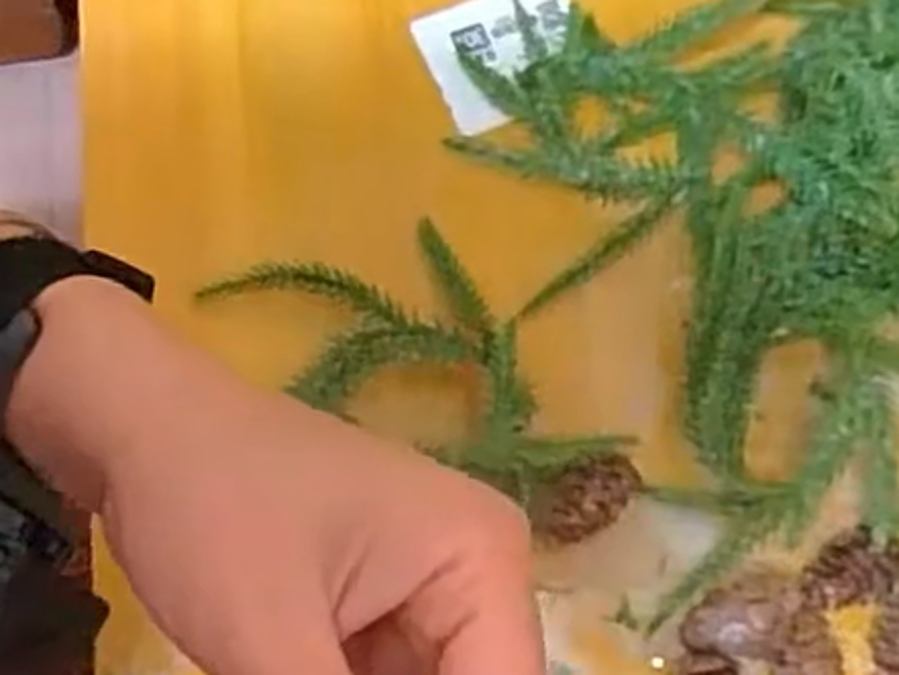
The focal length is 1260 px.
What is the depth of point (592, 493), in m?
0.387
